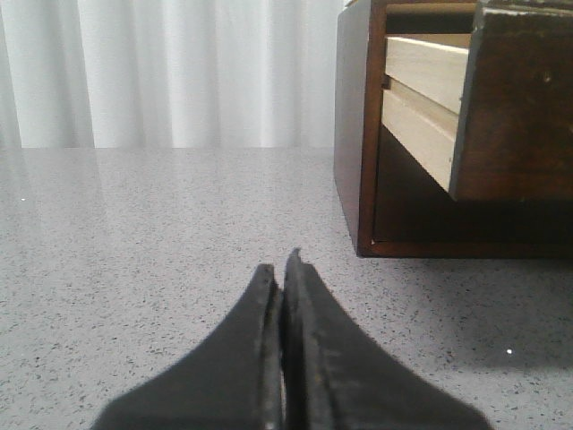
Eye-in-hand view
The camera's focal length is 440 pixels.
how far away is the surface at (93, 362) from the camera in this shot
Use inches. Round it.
About 10 in
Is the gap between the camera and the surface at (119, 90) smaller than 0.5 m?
No
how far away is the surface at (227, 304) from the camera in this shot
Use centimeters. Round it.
About 30 cm
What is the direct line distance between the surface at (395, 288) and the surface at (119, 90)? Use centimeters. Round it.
About 60 cm
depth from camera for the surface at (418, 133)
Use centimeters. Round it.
About 25 cm
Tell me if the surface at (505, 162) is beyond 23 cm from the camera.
No
